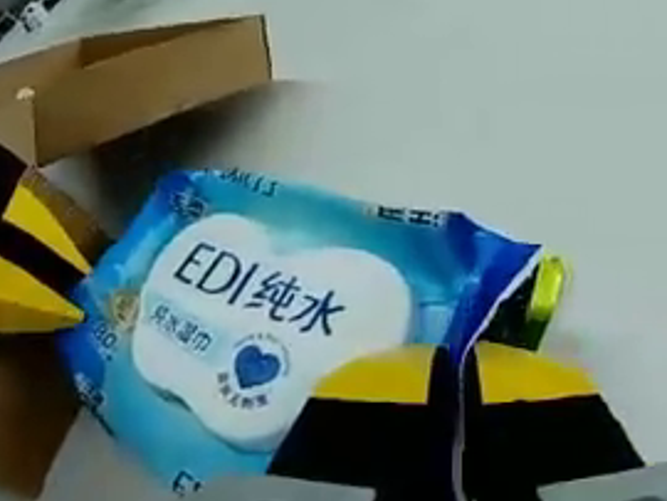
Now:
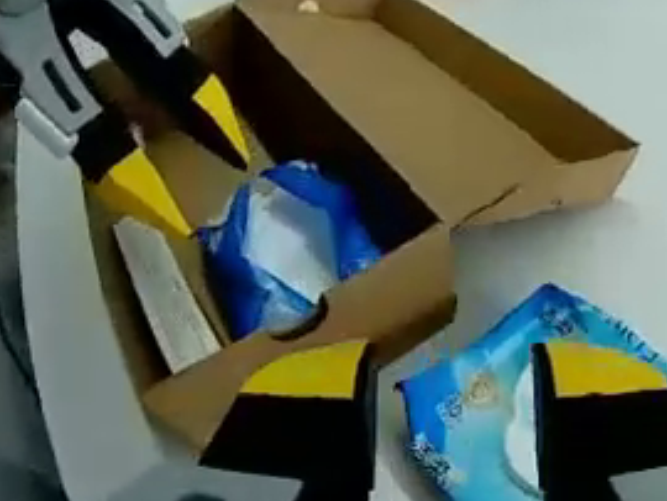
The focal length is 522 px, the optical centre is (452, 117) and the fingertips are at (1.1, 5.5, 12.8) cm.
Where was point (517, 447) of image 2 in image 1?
[142, 351]
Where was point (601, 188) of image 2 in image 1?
[252, 75]
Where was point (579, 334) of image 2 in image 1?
[208, 208]
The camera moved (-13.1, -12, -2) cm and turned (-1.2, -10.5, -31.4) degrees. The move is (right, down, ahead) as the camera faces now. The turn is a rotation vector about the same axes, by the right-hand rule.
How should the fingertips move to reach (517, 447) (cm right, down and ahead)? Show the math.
Match in image 1: (142, 351)
Lens distortion: too large to triangulate
Estimated depth ≈ 18.4 cm
Right of the camera ≈ 2.7 cm
Down from the camera ≈ 13.8 cm
From the fingertips = (right, down, depth) - fingertips = (2.7, 13.8, 18.4) - (1.1, 5.5, 12.8) = (1.6, 8.3, 5.6) cm
Between the fingers? no
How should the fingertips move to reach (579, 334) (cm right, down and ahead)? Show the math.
Match in image 1: (208, 208)
Lens distortion: too large to triangulate
Estimated depth ≈ 23.2 cm
Right of the camera ≈ 6.1 cm
Down from the camera ≈ 10.6 cm
From the fingertips = (right, down, depth) - fingertips = (6.1, 10.6, 23.2) - (1.1, 5.5, 12.8) = (5.0, 5.1, 10.4) cm
Between the fingers? no
